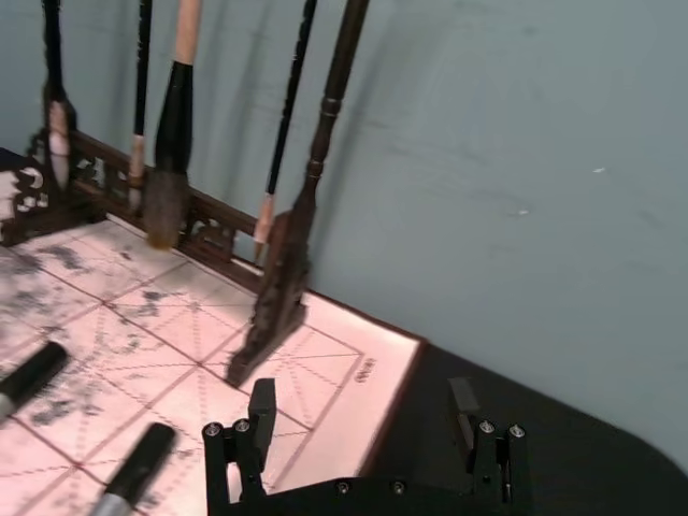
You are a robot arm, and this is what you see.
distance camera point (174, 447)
0.26 m
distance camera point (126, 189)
0.36 m
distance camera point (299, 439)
0.29 m
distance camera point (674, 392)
0.38 m
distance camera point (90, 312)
0.33 m
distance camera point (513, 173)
0.36 m
